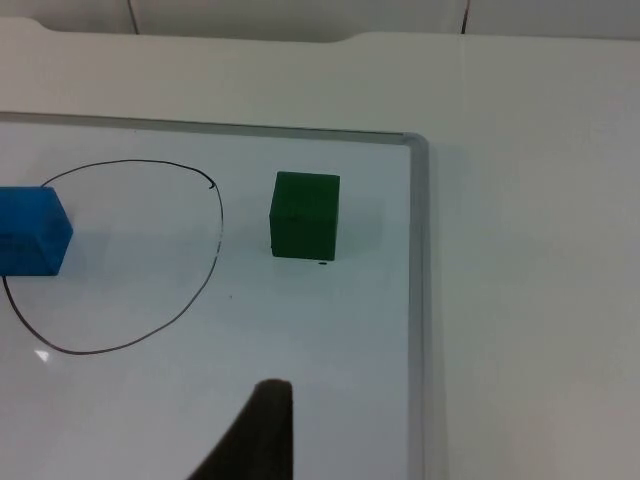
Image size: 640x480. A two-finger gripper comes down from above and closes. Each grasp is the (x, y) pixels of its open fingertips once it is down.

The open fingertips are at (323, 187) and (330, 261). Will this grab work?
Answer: Yes

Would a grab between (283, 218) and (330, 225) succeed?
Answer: No

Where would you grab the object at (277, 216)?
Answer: [[262, 218], [351, 224]]

